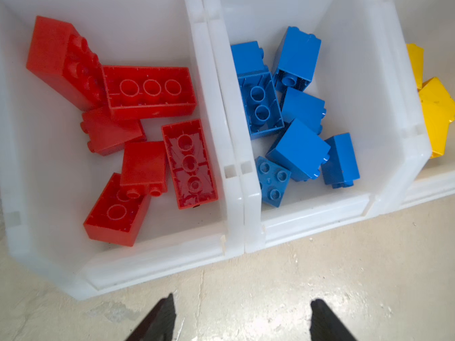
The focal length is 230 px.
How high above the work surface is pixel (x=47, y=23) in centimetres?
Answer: Approximately 6.5 cm
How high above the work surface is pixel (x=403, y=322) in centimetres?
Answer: Approximately 0.0 cm
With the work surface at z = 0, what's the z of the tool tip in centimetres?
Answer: Approximately 11.0 cm
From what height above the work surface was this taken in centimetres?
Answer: Approximately 20.8 cm
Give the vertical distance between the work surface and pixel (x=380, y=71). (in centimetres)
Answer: Approximately 7.3 cm
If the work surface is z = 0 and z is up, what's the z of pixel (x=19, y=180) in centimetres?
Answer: Approximately 7.7 cm
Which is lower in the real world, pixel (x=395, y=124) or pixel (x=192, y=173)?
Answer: Pixel (x=192, y=173)
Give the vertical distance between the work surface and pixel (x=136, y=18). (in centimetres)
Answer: Approximately 5.3 cm
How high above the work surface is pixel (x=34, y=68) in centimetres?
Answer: Approximately 6.4 cm
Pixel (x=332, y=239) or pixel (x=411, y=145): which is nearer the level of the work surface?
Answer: Pixel (x=332, y=239)
